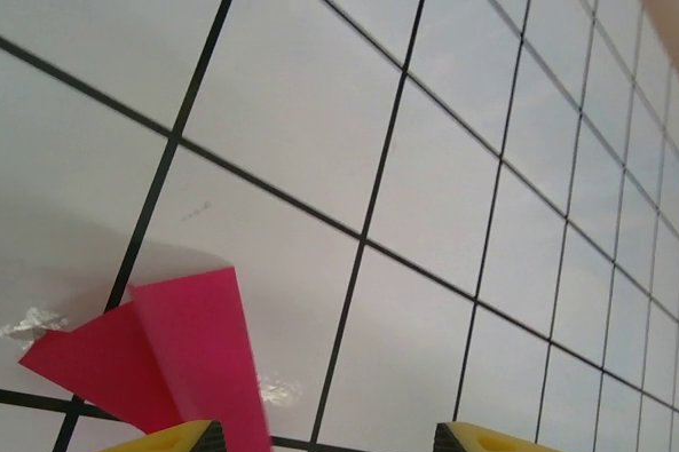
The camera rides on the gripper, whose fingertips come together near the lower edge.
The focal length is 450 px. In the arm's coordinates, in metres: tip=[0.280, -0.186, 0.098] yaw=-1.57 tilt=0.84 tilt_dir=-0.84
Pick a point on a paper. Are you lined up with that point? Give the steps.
Paper: at (163, 361)
Spot straight below the gripper: (171, 384)
Error right in the image ~ -0.004 m
Error up in the image ~ 0.009 m
Image right, in the arm's axes = (cos(yaw), sin(yaw)) = (cos(-1.57), sin(-1.57)) = (0.001, -1.000)
Image up, in the arm's axes = (-sin(yaw), cos(yaw)) = (1.000, 0.001)
Move = error right * image right + error up * image up = -0.004 * (0.001, -1.000) + 0.009 * (1.000, 0.001) = (0.009, 0.004) m
Target = tip + move = (0.280, -0.186) + (0.009, 0.004) = (0.289, -0.182) m
Length of the move = sqrt(0.009**2 + 0.004**2) = 0.010 m
Lined up (within 0.02 m)? 0.010 < 0.02, so yes
